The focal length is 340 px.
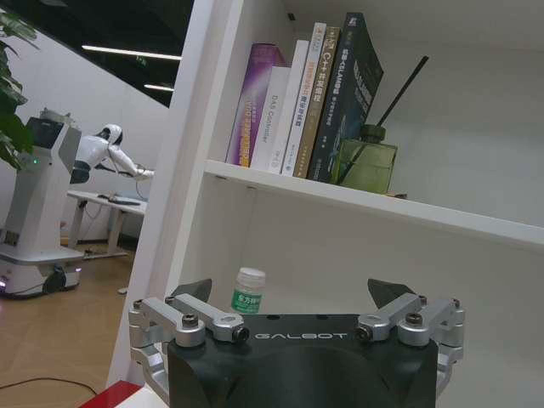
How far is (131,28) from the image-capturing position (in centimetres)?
639.3

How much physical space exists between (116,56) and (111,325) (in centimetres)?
653.6

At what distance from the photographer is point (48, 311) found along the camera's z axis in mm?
2220

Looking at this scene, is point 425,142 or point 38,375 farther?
point 38,375

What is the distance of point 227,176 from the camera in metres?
0.475

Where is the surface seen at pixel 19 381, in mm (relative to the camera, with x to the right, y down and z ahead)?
(-1152, 794, 1526)

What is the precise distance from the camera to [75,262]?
2.648 meters

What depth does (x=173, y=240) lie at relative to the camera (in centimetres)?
76.8

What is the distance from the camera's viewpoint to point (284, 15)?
0.632 meters

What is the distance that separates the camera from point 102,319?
2.287 m

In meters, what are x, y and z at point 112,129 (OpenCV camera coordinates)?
(-1.376, -0.673, 2.879)

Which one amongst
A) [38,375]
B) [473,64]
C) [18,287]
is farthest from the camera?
[18,287]

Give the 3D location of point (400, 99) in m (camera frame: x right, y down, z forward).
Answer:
(0.246, -0.206, 0.637)

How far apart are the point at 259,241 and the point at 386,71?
420 mm

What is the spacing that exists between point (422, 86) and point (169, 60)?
6984 mm

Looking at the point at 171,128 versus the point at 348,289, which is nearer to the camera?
the point at 348,289

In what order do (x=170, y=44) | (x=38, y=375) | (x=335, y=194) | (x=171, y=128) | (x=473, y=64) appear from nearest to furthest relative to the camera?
(x=335, y=194), (x=473, y=64), (x=171, y=128), (x=38, y=375), (x=170, y=44)

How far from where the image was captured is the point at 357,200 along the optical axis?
417mm

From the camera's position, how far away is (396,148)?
0.508 metres

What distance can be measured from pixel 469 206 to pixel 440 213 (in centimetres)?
26.0

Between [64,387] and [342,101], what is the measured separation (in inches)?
71.14

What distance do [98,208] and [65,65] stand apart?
1581 mm

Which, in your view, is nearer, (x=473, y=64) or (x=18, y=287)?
(x=473, y=64)
